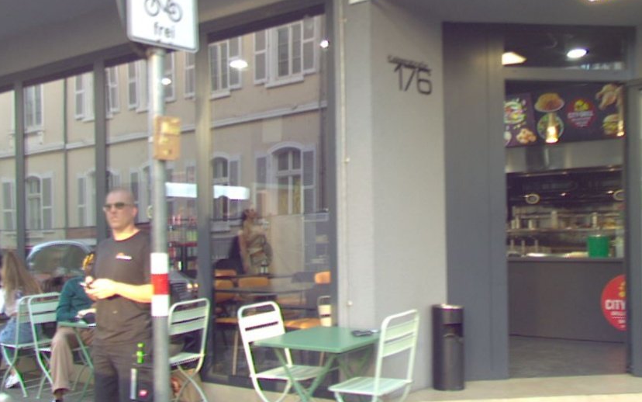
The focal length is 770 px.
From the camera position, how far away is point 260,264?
790 centimetres

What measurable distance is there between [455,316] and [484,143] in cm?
134

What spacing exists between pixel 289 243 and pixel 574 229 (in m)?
5.36

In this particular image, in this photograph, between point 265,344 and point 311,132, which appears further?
point 311,132

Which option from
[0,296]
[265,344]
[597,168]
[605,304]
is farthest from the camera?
[597,168]

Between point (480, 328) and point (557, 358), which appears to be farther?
point (557, 358)

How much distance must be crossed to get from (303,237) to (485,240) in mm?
7074

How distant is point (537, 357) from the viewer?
6.97 metres

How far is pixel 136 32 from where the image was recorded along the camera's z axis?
3638 millimetres

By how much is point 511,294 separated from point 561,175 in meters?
5.56

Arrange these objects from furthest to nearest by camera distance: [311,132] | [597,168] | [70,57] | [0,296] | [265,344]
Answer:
1. [311,132]
2. [597,168]
3. [70,57]
4. [265,344]
5. [0,296]

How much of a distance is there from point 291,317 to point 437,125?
71.8 inches

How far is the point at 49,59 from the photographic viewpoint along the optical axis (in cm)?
774

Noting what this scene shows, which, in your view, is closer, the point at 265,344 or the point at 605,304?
the point at 265,344

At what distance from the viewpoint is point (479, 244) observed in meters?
6.05

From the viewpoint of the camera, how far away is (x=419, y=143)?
5756mm

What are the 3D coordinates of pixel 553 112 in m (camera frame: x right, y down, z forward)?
(3.04, -1.11, 10.08)

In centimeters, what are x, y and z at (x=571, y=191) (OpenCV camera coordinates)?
(353, -12, 1084)

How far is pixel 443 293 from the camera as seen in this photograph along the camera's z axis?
19.5 ft

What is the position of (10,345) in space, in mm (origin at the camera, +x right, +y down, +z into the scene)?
(-2319, 1054, 5786)

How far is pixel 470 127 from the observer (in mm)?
6078

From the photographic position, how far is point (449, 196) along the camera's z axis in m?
6.04

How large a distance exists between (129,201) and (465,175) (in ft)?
9.32
